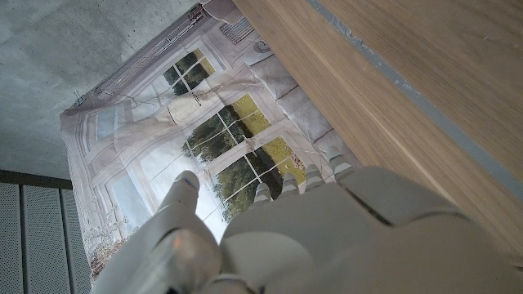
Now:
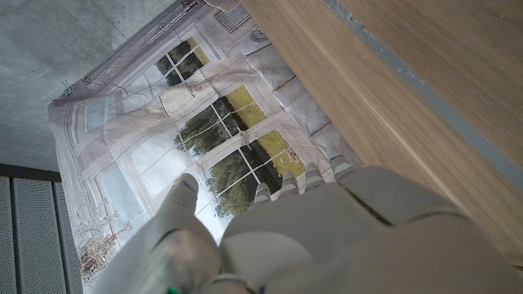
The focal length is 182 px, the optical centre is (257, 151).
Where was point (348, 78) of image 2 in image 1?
[349, 88]
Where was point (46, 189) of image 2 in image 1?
[54, 196]
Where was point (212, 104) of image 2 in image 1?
[218, 113]
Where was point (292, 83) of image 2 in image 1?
[295, 92]
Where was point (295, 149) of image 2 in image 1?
[299, 156]
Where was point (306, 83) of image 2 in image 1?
[309, 92]
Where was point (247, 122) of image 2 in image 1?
[252, 129]
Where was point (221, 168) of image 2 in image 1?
[228, 174]
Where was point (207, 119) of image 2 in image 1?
[213, 127]
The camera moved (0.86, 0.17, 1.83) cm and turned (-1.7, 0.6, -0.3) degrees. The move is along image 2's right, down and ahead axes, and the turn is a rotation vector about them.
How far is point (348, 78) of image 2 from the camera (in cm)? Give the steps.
Match in image 1: (349, 88)
Lens distortion: small, but non-square pixels can throw off triangulation
Depth ≈ 36.3 cm
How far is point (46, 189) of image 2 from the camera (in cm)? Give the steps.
Match in image 1: (54, 196)
Lens distortion: small
Without the rotation = (54, 196) rotated by (1.7, -0.6, 0.3) degrees = (51, 190)
Shift in x = 51 - 46 = 5 px, too small to triangulate
Depth ≈ 119.7 cm
